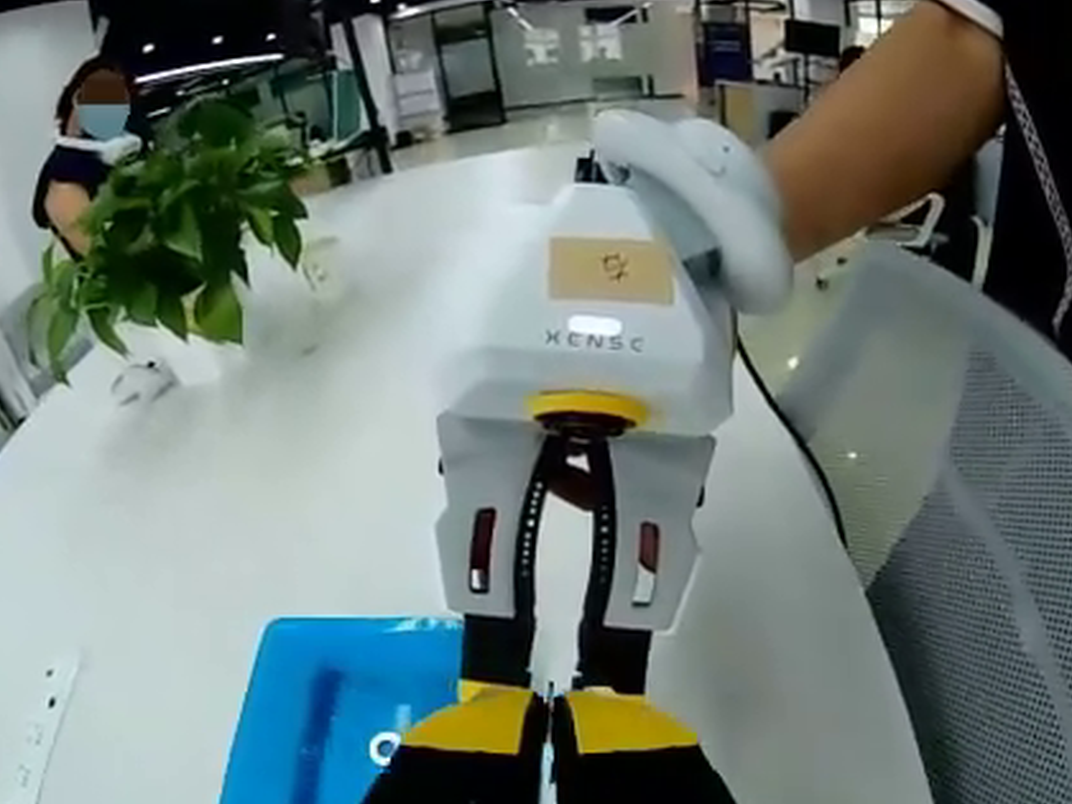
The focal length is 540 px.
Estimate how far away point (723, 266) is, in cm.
11.3
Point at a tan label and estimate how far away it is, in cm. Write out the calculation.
Location: (593, 269)
Edge pixels: (548, 266), (673, 272)
Apparent size = √((673 - 548)² + (272 - 266)²) = 125 px
Real size ≈ 2.5 cm
Depth = focal length × real size / apparent size = 540 × 2.5 / 125 = 10.8 cm
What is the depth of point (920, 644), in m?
0.265
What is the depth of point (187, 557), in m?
0.367
